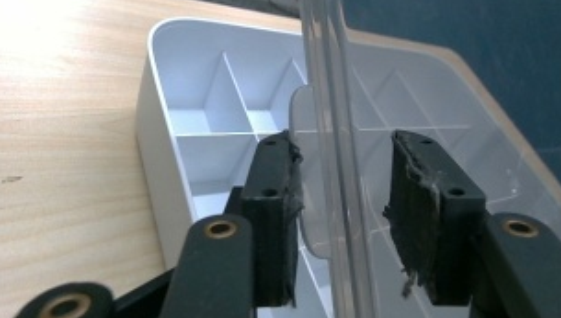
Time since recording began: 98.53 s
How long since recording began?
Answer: 98.53 s
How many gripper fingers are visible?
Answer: Two gripper fingers are visible.
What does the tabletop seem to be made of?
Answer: It seems to be made of light wood.
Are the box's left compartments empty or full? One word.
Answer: Empty
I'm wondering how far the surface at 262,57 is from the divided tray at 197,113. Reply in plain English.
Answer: The actual distance between the divided tray at 197,113 and the surface at 262,57 is close to 0.07 m.
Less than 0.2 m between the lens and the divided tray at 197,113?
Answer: no
